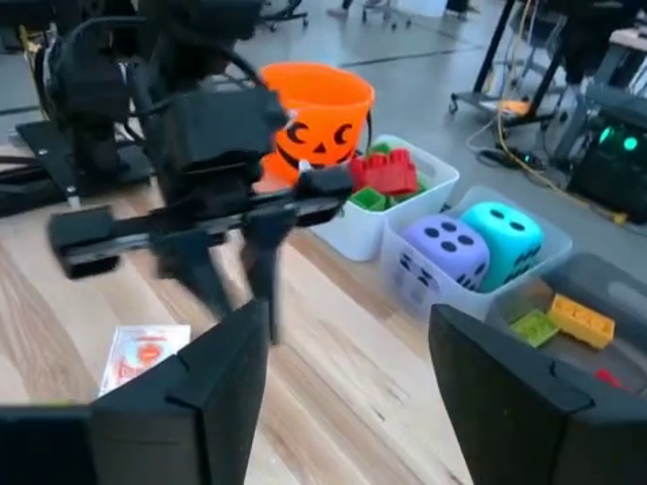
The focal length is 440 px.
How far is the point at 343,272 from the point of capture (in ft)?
1.730

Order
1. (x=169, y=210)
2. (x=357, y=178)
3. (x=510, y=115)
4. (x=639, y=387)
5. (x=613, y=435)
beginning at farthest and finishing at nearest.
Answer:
1. (x=510, y=115)
2. (x=357, y=178)
3. (x=639, y=387)
4. (x=169, y=210)
5. (x=613, y=435)

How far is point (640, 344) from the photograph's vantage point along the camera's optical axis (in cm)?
48.3

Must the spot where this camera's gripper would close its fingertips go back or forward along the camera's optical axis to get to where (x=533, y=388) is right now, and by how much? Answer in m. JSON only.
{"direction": "back", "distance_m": 0.044}

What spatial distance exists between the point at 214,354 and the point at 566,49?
3.644 meters

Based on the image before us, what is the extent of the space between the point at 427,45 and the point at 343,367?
17.553ft

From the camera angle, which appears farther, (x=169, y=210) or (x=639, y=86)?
(x=639, y=86)

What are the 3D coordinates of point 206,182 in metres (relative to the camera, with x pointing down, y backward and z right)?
(-0.034, -0.247, -0.066)

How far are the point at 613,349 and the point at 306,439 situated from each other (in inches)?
14.34

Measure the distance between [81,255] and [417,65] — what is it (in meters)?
4.754

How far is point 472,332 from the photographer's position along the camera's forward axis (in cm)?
8.7

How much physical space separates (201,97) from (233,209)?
0.232 ft

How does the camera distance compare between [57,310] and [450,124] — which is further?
[450,124]

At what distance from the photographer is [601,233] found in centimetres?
243.5

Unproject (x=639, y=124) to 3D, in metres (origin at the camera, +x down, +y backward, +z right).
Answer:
(-0.654, -2.466, 1.753)

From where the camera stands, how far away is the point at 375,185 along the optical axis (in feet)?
1.914

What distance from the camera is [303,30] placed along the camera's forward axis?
494.0cm

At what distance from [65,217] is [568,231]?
103.77 inches

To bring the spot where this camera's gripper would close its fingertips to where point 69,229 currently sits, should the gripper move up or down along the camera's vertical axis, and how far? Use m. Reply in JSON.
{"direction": "up", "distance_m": 0.025}

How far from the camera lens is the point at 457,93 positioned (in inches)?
140.19

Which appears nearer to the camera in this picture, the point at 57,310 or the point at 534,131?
the point at 57,310

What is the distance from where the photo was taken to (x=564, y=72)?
3.290m

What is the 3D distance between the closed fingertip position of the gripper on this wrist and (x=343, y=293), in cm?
39.3

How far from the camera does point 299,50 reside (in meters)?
4.307

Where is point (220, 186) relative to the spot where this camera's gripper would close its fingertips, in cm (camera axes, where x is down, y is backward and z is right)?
(-5.1, -14.1, -6.7)

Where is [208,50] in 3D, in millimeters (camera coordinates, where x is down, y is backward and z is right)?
(-106, -238, -63)

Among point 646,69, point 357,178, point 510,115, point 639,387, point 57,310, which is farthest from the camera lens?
point 510,115
